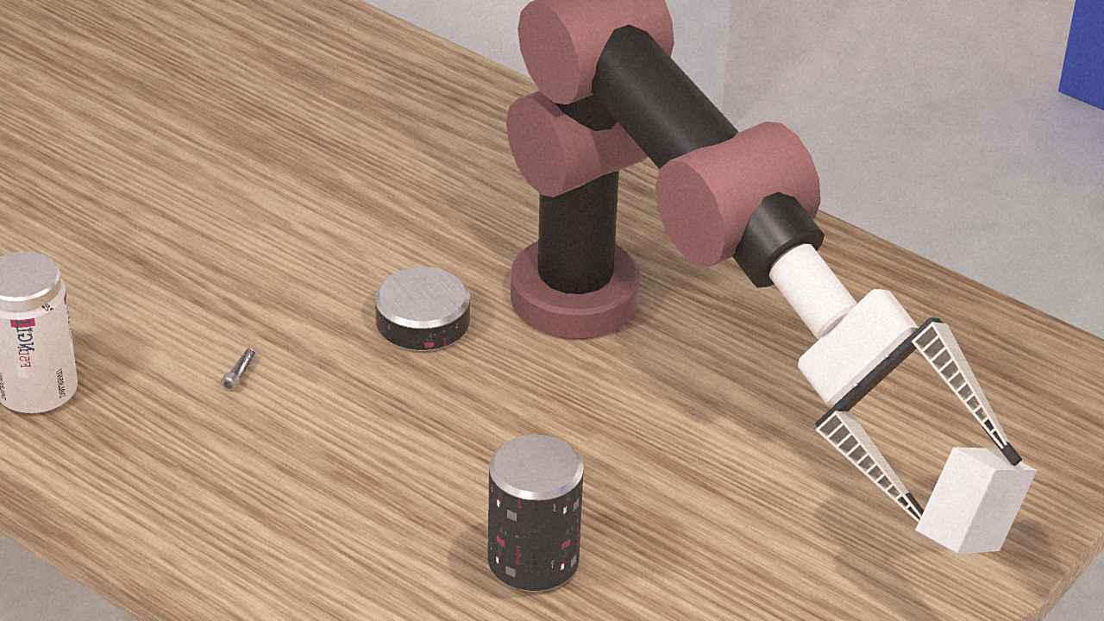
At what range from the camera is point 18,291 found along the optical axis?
2.039 meters

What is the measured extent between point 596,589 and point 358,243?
1.613 ft

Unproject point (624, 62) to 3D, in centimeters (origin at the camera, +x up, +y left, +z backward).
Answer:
(20.1, -5.8, -199.8)

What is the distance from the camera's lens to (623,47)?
2005 mm

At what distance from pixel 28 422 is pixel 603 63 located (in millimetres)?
582

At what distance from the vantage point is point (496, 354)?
2193 mm

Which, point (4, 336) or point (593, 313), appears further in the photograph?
point (593, 313)

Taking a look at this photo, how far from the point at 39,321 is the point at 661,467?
0.536 meters

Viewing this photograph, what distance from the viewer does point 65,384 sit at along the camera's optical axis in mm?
2110

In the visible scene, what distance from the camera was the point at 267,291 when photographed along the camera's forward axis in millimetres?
2252

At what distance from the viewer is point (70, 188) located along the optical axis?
2.364 metres

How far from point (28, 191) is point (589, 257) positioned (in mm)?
566

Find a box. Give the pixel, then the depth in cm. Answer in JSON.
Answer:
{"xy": [975, 500], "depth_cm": 179.4}

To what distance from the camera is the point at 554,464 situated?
1.925 m

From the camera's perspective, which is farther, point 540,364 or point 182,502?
point 540,364

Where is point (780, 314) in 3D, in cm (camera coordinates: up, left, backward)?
(-0.4, -20.9, -224.6)

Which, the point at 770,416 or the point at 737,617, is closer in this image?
the point at 737,617

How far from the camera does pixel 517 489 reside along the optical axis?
1.903 metres
